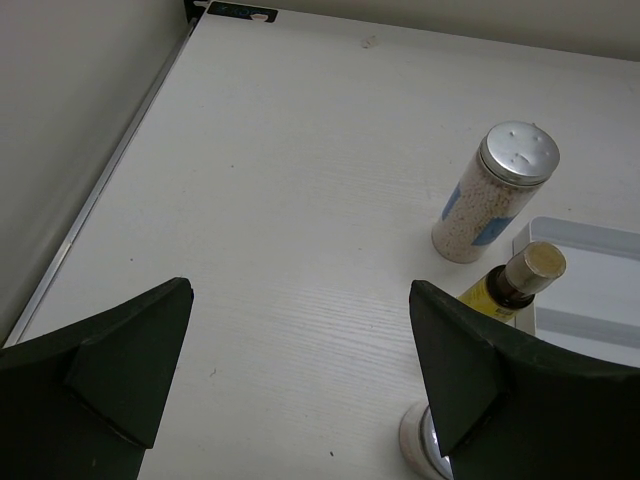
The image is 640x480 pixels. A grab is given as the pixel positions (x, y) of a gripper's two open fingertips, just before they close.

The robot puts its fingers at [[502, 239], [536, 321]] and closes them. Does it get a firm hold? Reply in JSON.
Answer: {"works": true}

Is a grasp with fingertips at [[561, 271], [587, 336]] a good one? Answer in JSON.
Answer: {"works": false, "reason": "slips"}

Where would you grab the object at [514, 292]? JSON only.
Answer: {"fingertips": [[492, 253], [547, 307]]}

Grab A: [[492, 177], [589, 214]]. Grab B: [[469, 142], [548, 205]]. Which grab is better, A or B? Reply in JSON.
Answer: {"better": "B", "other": "finger_hits_object"}

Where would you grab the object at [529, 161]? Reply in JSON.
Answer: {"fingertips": [[463, 149], [550, 197]]}

